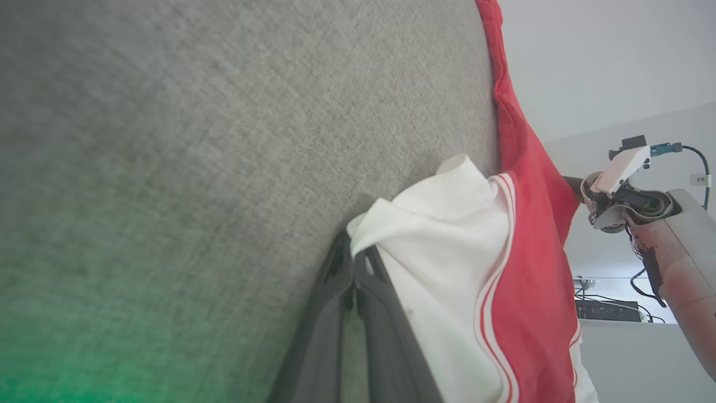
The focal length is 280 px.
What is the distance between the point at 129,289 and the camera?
4.9 cm

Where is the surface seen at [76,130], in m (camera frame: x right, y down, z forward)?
(-0.046, -0.010, 0.043)

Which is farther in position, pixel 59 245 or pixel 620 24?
pixel 620 24

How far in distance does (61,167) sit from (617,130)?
2.439 ft

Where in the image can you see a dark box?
(606, 310)

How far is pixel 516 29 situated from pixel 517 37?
1.4 centimetres

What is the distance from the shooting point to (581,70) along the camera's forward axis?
1.478 feet

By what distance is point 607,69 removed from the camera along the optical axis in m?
0.433

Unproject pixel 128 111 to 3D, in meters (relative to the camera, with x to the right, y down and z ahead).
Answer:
(-0.041, -0.015, 0.049)

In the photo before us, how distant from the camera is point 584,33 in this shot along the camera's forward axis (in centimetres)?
40.4

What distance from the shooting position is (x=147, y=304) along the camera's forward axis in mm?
51

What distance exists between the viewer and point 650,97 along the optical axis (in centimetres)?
44.2

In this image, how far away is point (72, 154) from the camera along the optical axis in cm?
4.3

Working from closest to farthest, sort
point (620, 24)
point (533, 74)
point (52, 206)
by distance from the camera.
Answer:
point (52, 206), point (620, 24), point (533, 74)

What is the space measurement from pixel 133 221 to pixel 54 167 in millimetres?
14

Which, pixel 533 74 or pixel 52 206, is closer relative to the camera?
pixel 52 206

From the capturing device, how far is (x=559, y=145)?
1.937 ft

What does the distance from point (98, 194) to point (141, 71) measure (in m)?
0.024
